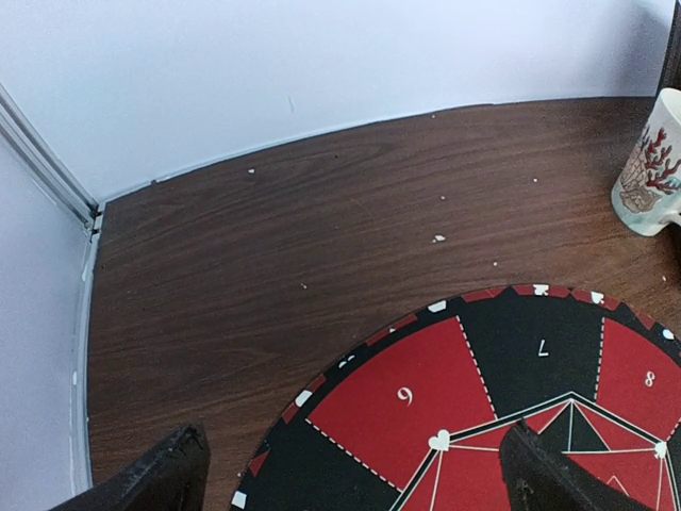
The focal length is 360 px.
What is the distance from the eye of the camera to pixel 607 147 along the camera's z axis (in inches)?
14.36

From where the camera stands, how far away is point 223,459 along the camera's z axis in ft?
0.768

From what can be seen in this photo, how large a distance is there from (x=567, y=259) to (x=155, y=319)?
388 mm

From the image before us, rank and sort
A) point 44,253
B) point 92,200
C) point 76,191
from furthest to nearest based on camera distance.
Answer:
point 92,200
point 76,191
point 44,253

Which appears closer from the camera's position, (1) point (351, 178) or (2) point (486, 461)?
(2) point (486, 461)

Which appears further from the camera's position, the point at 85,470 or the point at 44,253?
the point at 44,253

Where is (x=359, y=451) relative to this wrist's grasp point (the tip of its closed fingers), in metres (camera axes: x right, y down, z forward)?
(0.005, 0.079, 0.138)

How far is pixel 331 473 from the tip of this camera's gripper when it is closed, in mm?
162

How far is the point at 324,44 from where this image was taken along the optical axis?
318 mm

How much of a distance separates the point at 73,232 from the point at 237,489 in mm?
377

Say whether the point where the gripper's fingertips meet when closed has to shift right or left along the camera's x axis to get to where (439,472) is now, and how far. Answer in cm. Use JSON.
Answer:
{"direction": "right", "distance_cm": 6.2}

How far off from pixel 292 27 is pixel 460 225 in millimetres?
253

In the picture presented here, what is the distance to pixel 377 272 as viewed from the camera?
0.303 m

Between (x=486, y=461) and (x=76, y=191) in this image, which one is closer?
(x=486, y=461)

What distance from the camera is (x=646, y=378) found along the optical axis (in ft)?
0.750

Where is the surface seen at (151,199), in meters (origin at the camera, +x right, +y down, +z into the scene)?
(-0.234, -0.078, 0.372)

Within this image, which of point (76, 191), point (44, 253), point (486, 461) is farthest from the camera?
point (76, 191)

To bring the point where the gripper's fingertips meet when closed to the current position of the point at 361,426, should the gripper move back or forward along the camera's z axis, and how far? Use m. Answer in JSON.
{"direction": "forward", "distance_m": 0.147}

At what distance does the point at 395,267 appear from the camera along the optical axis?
0.303m

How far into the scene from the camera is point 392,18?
306 millimetres

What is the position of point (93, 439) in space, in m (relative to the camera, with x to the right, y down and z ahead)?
(-0.234, 0.157, 0.241)

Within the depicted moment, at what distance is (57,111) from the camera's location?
0.914 ft

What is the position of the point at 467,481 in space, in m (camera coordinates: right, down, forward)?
(0.082, 0.152, 0.213)

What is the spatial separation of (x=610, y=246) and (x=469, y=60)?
262mm

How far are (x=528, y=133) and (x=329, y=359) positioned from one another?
0.346m

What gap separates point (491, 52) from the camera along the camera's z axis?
1.163ft

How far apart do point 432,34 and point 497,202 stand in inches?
7.77
